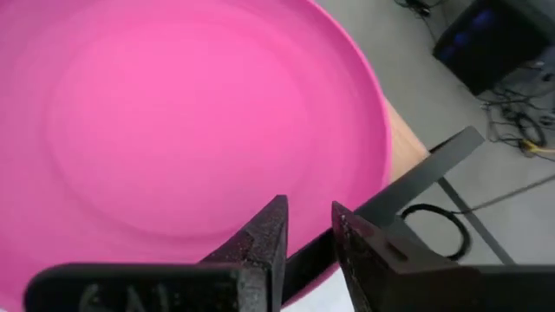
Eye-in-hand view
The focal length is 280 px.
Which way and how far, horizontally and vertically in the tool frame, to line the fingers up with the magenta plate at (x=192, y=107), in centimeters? left by 6.7 cm, then up by 2.2 cm
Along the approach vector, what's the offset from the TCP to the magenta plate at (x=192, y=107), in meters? 0.084 m
